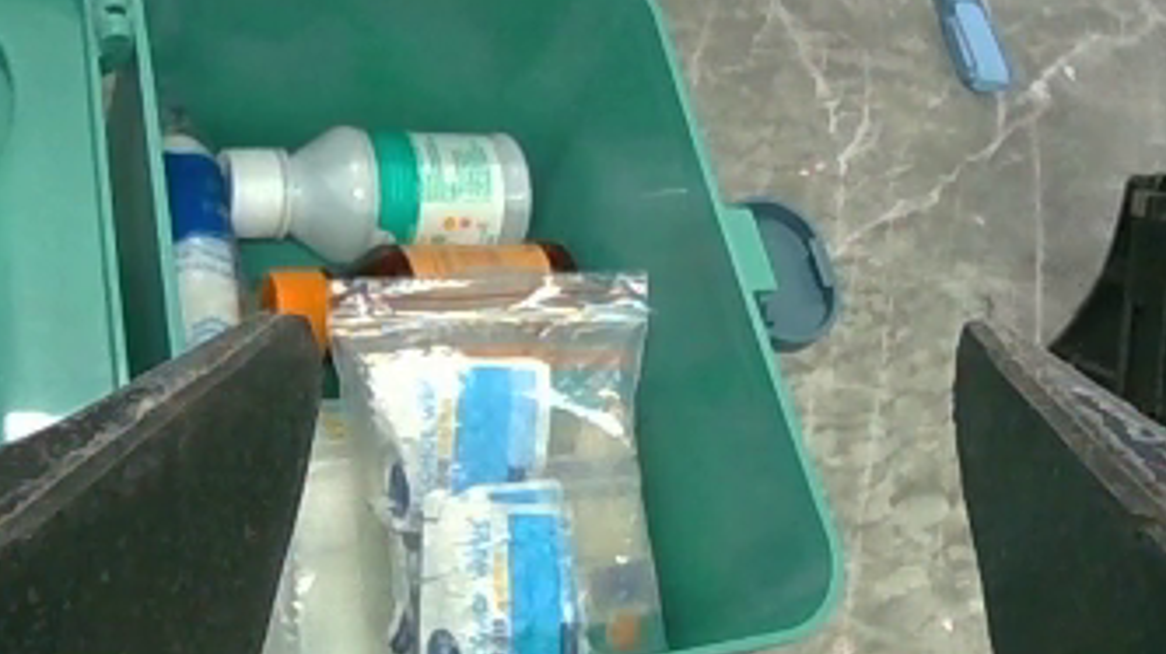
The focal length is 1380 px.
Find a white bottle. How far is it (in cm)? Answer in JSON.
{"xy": [351, 194], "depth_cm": 44.0}
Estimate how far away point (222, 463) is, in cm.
12.2
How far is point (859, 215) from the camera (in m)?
0.600
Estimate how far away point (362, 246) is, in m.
0.444
